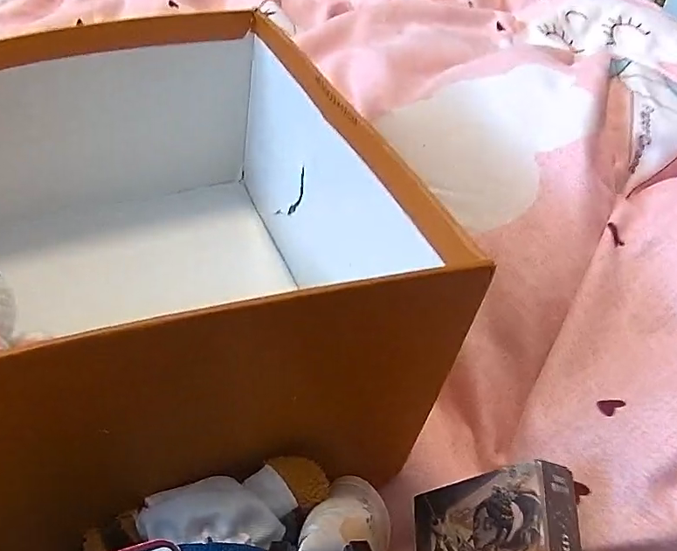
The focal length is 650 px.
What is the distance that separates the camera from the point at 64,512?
0.179 metres

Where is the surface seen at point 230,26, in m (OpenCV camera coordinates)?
(-0.055, -0.133, 0.324)

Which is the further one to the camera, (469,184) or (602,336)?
(469,184)

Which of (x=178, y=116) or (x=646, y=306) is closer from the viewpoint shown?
(x=646, y=306)

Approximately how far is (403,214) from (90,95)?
187 millimetres

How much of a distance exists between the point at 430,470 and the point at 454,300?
10.6 cm

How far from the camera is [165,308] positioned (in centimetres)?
31.3

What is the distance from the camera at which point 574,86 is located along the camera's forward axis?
1.121ft

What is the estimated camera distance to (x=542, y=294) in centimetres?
28.3

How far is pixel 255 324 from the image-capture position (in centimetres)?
16.2

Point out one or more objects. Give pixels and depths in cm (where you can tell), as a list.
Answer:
- orange box (42, 467): 16.2 cm
- white hand-cream tube (336, 519)

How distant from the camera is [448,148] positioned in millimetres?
337

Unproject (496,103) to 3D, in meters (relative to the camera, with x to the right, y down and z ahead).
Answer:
(0.086, -0.097, 0.347)

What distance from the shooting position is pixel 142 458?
0.586 ft

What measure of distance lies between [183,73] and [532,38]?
1.316ft

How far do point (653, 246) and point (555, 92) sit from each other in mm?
107

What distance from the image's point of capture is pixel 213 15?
1.039ft

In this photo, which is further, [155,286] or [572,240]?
[155,286]
